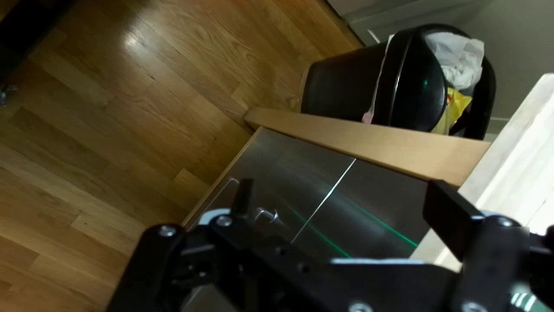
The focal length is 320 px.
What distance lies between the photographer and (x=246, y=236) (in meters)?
0.10

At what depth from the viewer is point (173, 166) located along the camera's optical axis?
1041mm

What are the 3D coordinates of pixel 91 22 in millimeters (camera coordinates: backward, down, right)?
(-890, -378, -526)

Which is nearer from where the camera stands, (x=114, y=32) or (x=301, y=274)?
(x=301, y=274)

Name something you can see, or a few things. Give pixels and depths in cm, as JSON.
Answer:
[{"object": "bin", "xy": [415, 82], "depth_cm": 71.2}]

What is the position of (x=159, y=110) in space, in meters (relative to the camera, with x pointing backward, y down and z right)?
(-0.996, -0.148, -0.375)

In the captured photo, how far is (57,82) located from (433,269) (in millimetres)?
1063

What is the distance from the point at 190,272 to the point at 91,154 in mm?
991

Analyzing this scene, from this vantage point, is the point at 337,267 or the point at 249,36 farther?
the point at 249,36

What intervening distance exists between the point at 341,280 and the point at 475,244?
47mm

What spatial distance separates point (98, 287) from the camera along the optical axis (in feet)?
3.34

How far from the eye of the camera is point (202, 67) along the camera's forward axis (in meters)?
1.02

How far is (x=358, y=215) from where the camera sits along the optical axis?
0.41m

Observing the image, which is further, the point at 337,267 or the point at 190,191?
the point at 190,191

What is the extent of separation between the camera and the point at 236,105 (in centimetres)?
108.4

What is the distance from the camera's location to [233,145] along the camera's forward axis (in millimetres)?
1103

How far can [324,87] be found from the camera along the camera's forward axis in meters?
1.02

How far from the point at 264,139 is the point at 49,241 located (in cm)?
72.2
